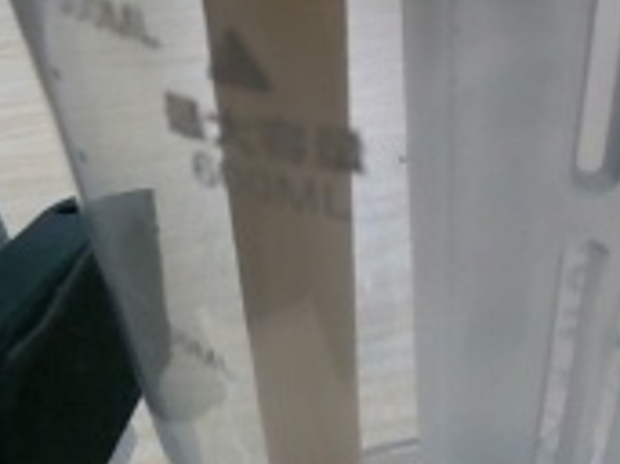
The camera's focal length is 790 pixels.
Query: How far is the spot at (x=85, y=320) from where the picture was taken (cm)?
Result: Approx. 8.1 cm
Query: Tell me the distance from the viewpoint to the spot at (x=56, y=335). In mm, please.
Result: Approx. 75 mm
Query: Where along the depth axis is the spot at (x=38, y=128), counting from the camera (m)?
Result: Approx. 0.277 m
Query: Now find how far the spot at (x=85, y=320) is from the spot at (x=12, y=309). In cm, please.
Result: Approx. 0.9 cm
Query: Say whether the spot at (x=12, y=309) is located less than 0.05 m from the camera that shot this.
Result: No
